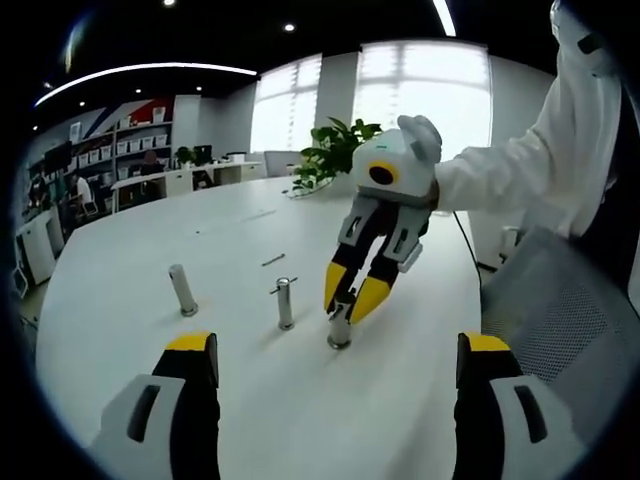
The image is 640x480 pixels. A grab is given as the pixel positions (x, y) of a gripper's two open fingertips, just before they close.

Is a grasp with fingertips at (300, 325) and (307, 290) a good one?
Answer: No

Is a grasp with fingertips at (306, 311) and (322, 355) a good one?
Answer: No

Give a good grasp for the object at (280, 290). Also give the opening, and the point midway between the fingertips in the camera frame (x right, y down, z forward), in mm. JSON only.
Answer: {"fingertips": [[271, 304], [297, 304]], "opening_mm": 27, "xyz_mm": [-53, 64, 214]}

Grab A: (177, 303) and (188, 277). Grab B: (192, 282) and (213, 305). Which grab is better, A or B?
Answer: A

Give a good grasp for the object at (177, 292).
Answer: [[167, 294], [196, 284]]

